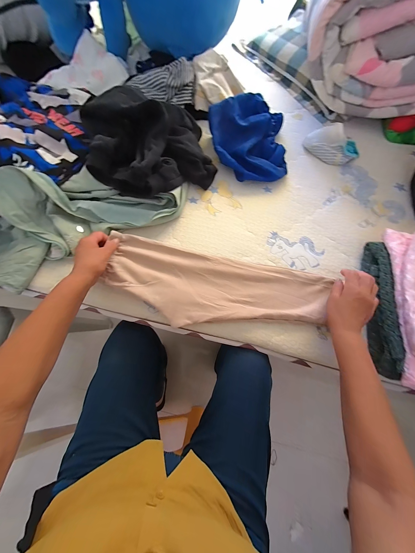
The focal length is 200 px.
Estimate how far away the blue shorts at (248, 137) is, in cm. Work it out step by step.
Edge pixels: (247, 93), (247, 181)
Physical size ≈ 24.3 cm
Apparent size = 181 - 93 = 88 px
Distance = focal length · physical size / apparent size = 200 · 24.3 / 88 = 55.2 cm
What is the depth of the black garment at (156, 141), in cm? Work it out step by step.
Edge pixels: (86, 168), (216, 168)
Physical size ≈ 32.6 cm
Apparent size = 216 - 86 = 130 px
Distance = focal length · physical size / apparent size = 200 · 32.6 / 130 = 50.2 cm
